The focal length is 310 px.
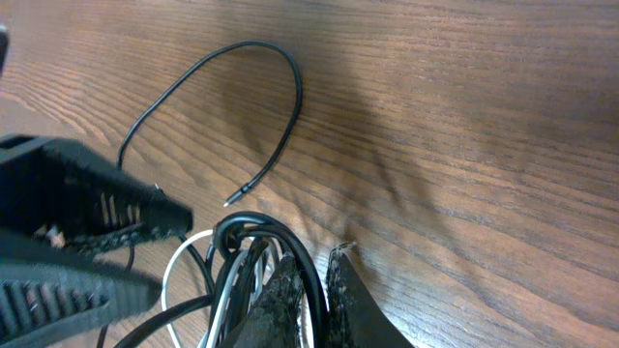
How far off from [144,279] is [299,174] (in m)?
0.158

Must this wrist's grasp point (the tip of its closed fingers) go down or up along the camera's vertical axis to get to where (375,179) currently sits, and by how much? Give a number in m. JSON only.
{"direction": "up", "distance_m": 0.030}

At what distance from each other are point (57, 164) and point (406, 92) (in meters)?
0.222

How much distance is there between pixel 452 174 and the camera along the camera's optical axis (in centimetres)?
20.9

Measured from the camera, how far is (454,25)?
22.2 cm

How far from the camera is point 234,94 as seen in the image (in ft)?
1.011

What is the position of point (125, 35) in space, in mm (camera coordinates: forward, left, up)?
(413, 241, 182)

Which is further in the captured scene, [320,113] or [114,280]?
[320,113]

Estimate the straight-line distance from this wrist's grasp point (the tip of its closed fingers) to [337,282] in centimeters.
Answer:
2.2

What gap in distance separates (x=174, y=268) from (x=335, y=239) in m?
0.176

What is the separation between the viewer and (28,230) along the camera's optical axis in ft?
0.533

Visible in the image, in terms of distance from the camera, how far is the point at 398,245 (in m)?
0.218

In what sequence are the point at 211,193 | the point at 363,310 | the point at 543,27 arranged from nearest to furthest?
1. the point at 363,310
2. the point at 543,27
3. the point at 211,193

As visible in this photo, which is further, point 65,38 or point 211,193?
point 65,38

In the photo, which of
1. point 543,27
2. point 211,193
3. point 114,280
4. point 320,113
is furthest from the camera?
point 211,193

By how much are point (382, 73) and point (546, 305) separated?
0.600 feet

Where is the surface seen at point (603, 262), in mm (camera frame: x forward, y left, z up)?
(169, -161, -49)

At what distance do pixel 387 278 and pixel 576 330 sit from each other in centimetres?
10.4

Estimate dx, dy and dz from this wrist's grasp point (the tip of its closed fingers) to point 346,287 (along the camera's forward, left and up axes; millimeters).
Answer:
(-23, -9, 8)

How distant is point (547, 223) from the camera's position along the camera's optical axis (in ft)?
0.597

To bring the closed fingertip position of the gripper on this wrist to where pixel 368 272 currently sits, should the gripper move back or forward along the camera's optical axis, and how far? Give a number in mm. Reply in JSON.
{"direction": "forward", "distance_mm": 130}

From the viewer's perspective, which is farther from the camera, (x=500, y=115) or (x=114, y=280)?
(x=500, y=115)

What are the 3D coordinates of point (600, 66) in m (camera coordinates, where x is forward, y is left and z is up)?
(0.181, -0.171, 0.062)

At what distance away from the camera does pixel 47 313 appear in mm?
116

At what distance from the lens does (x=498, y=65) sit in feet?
0.674

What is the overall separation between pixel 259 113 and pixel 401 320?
0.671 ft

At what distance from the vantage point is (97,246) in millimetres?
176
